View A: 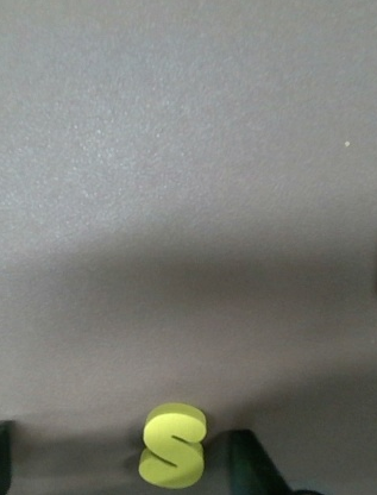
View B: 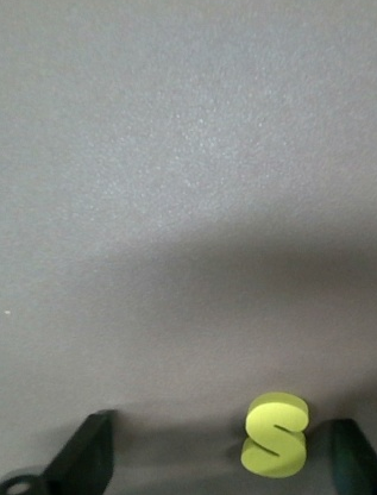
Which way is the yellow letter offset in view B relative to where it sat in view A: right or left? right
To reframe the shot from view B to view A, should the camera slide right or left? right
